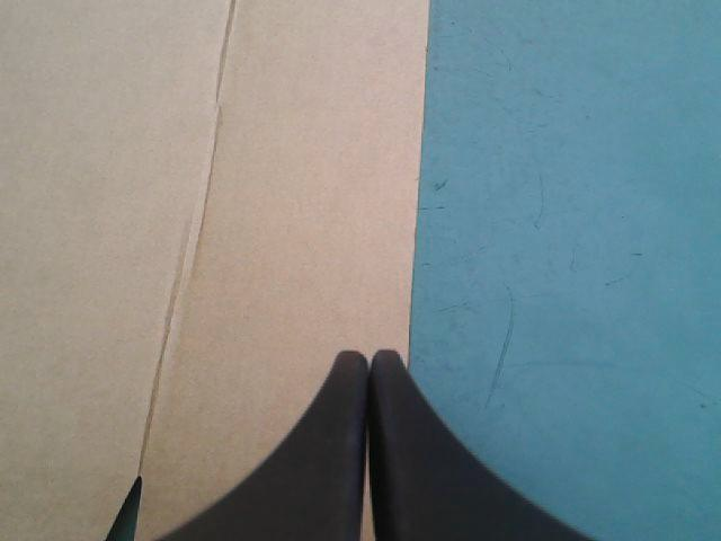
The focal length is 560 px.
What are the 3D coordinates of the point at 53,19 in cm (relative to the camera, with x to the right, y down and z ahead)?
(-15.7, -11.6, 28.9)

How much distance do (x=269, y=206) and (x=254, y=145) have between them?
0.032 metres

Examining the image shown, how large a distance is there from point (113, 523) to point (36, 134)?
179mm

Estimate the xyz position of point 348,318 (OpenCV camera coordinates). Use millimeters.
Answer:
(-4, 31, 233)

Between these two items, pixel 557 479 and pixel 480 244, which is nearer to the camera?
pixel 557 479

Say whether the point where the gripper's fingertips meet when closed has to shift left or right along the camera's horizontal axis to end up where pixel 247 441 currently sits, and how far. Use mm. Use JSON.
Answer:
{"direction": "left", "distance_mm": 45}

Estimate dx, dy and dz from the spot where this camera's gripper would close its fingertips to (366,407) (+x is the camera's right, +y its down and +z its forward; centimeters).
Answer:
(0.0, -0.3, -2.4)

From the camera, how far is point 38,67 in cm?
28.0

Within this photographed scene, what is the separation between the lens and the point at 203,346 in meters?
0.231

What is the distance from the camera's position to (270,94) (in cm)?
27.1

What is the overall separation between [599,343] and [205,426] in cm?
16.1

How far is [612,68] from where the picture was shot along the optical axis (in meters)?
0.270

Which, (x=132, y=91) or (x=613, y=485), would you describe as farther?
(x=132, y=91)

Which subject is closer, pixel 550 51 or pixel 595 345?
pixel 595 345

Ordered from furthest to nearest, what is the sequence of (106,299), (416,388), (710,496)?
(106,299) > (710,496) > (416,388)

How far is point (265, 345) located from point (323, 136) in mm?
100

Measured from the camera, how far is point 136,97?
0.272 metres

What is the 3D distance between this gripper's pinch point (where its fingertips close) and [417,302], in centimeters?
11.5

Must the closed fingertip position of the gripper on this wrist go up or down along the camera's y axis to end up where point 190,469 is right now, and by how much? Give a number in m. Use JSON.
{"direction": "down", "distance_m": 0.054}

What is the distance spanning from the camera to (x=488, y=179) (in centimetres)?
25.4

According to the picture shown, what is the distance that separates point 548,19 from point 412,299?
0.160 metres

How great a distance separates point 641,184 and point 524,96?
0.218 ft

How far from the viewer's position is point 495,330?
0.755 feet

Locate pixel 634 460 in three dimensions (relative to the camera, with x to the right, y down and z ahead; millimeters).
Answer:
(104, 82, 212)

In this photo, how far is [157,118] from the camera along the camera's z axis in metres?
0.268

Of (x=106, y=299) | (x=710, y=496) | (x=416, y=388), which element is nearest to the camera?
(x=416, y=388)

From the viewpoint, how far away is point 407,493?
69mm
